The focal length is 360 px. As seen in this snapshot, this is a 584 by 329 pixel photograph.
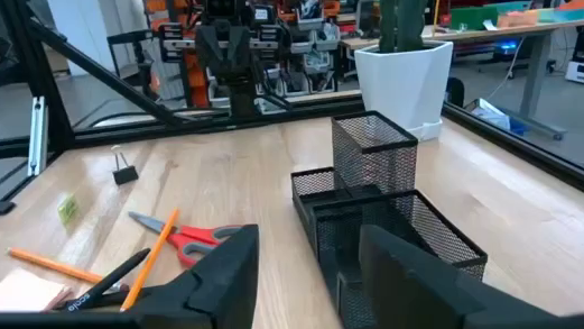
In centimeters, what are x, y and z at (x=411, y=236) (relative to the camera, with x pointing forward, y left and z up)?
(33.7, -11.0, -6.6)

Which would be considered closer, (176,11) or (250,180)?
(250,180)

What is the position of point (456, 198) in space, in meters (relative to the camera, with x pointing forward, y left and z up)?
(0.421, -0.187, -0.039)

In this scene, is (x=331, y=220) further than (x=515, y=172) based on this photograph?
No

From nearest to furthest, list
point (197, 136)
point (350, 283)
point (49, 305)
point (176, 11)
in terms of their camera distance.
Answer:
1. point (350, 283)
2. point (49, 305)
3. point (197, 136)
4. point (176, 11)

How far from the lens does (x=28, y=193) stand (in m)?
0.522

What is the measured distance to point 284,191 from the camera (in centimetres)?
47.0

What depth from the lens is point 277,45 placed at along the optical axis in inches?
21.72

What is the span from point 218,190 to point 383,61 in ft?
0.980

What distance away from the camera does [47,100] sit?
639 millimetres

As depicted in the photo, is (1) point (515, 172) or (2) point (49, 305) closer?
(2) point (49, 305)

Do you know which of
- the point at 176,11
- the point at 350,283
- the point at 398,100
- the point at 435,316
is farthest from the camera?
the point at 176,11

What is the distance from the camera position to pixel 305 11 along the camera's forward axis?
83.62 inches

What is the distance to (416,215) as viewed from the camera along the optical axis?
34.0cm

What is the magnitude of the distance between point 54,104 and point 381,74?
58.1cm

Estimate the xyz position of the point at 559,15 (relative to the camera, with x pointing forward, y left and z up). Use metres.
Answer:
(2.341, -1.653, 0.921)

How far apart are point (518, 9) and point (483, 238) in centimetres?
269.0

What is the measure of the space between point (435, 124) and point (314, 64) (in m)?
1.764

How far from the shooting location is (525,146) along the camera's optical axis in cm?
49.6

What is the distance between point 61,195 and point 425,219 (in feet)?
1.616

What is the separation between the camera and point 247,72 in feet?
2.239

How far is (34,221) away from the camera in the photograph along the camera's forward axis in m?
0.445

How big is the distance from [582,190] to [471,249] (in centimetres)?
24.0
